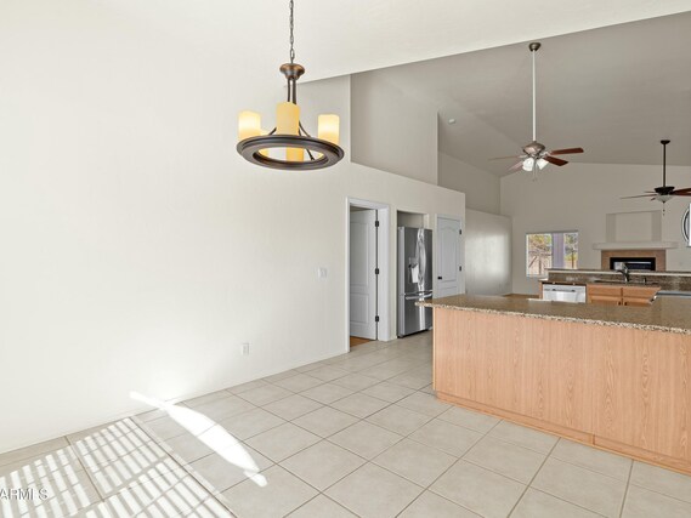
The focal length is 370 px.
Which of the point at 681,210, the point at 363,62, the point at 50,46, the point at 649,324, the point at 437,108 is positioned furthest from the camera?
the point at 681,210

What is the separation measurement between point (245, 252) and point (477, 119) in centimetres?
558

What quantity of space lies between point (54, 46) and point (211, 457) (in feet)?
10.1

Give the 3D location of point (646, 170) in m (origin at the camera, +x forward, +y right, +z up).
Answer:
(8.77, 7.18, 2.11)

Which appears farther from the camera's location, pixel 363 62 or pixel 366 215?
pixel 366 215

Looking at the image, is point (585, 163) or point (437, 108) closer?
point (437, 108)

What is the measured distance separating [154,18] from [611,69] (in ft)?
17.2

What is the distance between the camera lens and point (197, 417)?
3005 millimetres

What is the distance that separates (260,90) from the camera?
3.85m

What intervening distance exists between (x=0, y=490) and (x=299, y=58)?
12.2 ft

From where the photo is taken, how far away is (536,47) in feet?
14.3

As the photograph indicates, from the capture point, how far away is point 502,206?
1123 centimetres

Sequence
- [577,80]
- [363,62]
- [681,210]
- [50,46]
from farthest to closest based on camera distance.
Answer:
[681,210] → [577,80] → [363,62] → [50,46]

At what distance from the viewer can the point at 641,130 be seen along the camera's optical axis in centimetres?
671

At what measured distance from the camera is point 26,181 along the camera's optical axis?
8.45 feet

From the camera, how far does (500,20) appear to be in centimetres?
271

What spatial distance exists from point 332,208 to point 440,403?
8.38 ft

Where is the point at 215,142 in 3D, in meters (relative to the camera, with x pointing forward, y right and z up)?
(3.54, -1.23, 1.10)

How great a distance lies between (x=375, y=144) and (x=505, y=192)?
707 centimetres

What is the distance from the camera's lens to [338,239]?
4.72m

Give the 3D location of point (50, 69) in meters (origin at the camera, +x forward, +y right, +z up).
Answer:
(2.68, -2.11, 1.35)

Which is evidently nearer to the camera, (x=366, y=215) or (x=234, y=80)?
(x=234, y=80)

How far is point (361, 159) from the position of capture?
213 inches
